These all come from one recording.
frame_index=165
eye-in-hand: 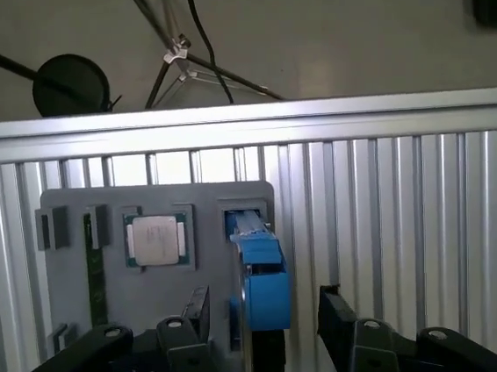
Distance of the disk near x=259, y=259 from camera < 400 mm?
yep
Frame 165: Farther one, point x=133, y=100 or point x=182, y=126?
point x=133, y=100
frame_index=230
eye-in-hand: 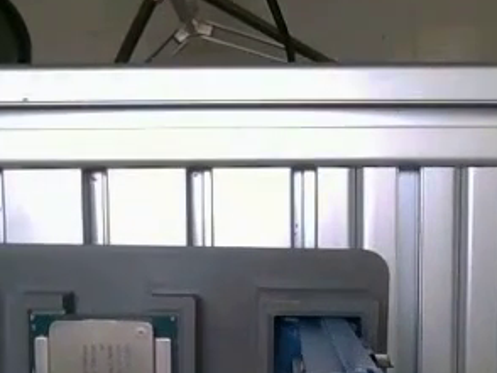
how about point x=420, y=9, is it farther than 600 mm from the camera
yep
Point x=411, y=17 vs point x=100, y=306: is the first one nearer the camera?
nope
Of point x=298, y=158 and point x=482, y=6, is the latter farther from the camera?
yep
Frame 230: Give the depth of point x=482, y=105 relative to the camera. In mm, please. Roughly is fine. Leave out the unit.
254
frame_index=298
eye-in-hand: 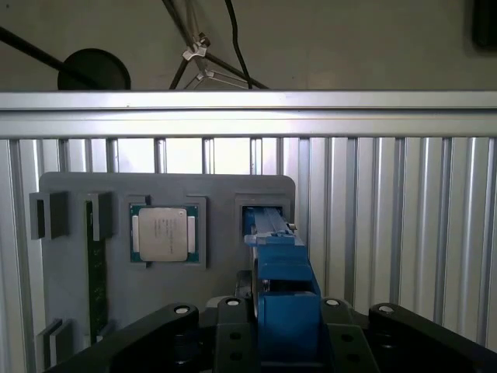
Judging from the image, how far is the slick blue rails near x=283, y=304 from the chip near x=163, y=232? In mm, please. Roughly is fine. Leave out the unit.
158
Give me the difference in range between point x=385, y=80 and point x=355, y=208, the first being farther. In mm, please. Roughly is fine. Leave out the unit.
792
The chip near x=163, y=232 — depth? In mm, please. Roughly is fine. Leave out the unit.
234
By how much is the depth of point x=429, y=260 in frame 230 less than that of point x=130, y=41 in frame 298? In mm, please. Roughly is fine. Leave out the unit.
787
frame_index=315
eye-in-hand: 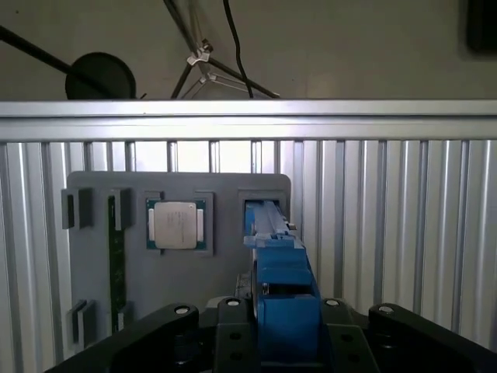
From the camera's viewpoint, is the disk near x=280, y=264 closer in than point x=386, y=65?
yep
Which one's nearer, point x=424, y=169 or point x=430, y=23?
point x=424, y=169
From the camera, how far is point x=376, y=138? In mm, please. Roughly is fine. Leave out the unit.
288
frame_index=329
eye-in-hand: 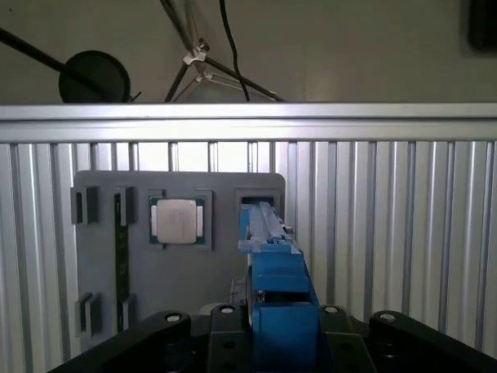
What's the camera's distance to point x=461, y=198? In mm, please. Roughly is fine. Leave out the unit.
328
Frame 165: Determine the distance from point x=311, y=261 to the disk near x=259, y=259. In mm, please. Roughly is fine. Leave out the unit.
171
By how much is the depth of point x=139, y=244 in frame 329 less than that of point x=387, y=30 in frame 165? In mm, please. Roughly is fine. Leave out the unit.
789
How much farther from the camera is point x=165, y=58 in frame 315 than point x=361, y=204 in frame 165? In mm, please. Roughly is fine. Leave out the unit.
762
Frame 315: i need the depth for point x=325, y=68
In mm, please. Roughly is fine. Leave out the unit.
1074
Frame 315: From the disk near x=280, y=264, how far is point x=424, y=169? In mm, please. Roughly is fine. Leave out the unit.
246
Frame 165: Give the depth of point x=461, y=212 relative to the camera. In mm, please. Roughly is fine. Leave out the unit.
320
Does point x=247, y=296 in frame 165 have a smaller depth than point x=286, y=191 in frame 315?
yep
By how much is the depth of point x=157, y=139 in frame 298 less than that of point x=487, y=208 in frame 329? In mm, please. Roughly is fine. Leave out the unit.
78
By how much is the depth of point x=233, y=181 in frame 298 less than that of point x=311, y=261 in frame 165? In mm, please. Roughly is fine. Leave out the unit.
70
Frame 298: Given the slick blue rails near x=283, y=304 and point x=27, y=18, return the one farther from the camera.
point x=27, y=18
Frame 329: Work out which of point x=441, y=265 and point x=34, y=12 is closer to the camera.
point x=441, y=265
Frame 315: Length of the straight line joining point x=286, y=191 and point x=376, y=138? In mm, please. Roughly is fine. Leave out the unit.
100
